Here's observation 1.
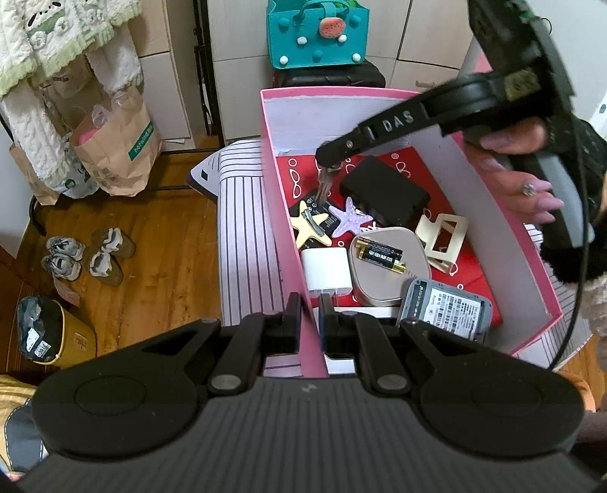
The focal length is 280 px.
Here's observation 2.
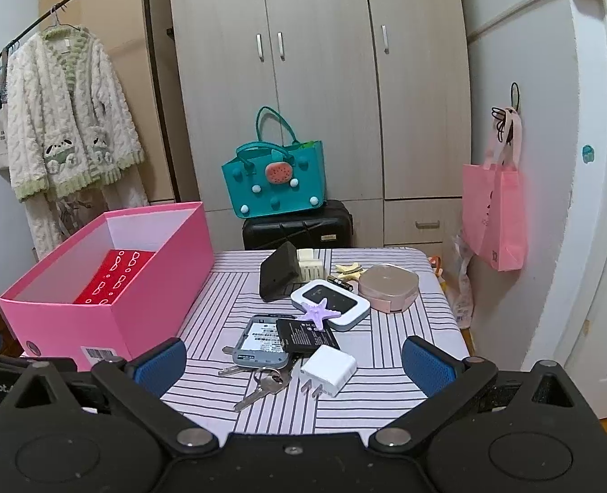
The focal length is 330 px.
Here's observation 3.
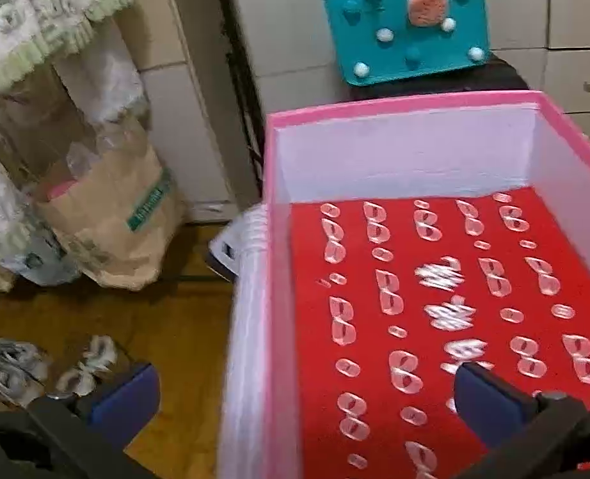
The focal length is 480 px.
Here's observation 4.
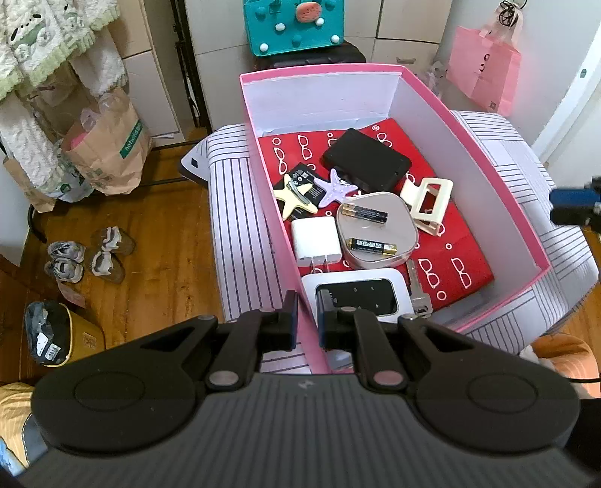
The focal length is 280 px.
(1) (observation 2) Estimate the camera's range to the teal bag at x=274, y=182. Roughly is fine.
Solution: 1021 millimeters
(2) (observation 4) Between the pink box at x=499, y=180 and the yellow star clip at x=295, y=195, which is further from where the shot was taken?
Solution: the yellow star clip
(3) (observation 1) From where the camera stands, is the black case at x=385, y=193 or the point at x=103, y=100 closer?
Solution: the black case at x=385, y=193
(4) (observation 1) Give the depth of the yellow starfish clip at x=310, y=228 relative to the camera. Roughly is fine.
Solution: 276 millimeters
